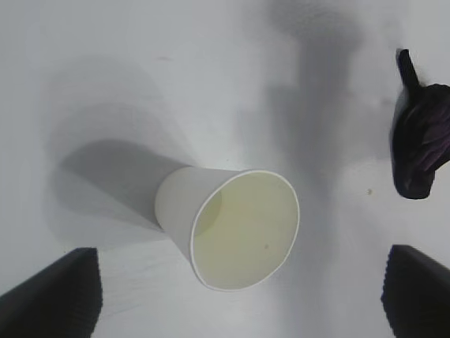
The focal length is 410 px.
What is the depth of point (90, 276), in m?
0.115
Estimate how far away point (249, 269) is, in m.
0.232
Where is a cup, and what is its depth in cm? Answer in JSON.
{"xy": [232, 221], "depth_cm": 27.6}
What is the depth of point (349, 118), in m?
0.356
